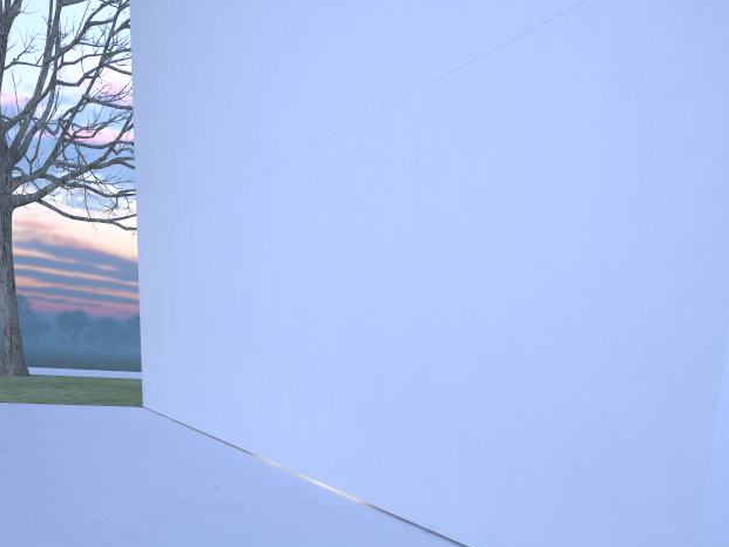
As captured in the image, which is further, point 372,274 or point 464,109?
point 372,274

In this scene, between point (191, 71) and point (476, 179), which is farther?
point (191, 71)

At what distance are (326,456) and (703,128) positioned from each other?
2.47 metres

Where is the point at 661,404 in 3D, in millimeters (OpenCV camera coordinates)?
(659, 265, 2199)

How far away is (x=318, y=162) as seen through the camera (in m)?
4.58

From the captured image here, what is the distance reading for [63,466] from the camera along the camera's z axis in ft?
15.0

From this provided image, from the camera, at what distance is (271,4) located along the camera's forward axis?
5.33m

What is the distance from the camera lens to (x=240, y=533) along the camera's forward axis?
3084 millimetres

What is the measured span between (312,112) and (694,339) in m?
2.80

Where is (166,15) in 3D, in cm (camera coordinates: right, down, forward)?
(-132, -157, 782)

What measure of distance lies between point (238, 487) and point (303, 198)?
1326 millimetres

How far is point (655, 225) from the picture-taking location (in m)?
2.32

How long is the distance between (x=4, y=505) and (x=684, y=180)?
245 centimetres

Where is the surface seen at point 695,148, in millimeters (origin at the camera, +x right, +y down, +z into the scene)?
(684, -240, 2236)

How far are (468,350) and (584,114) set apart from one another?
2.49 ft

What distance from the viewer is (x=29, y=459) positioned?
4.78 meters

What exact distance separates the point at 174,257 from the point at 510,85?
4922 millimetres

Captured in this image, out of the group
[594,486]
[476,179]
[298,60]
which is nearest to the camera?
[594,486]

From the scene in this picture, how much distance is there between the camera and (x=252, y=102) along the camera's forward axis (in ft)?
18.4

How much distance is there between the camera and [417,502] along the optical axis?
3.37 meters

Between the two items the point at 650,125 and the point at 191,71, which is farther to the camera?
the point at 191,71

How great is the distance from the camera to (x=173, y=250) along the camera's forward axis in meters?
7.66

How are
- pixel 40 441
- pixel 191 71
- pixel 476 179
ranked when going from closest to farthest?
pixel 476 179, pixel 40 441, pixel 191 71
